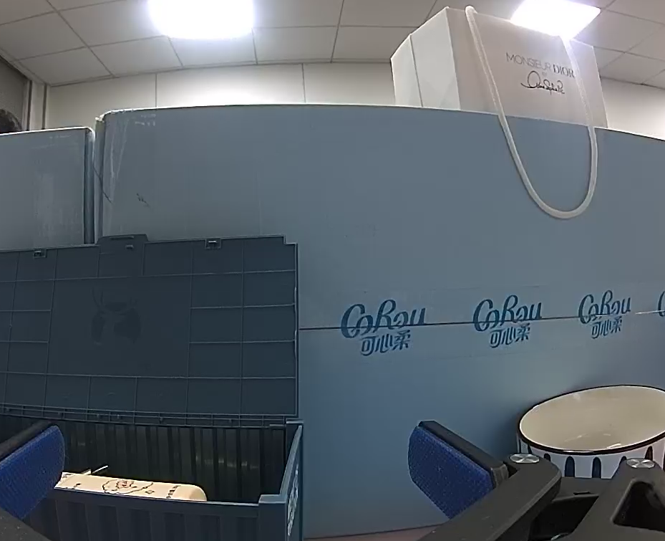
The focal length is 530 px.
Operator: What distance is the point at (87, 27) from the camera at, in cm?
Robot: about 296.7 cm
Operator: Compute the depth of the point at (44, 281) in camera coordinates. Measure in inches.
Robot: about 11.0 in
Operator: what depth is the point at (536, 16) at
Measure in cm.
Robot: about 312.7 cm
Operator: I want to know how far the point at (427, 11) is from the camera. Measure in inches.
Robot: about 125.6 in
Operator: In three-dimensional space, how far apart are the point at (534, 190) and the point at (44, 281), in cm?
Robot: about 31.7 cm
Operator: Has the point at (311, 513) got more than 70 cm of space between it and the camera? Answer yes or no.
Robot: no
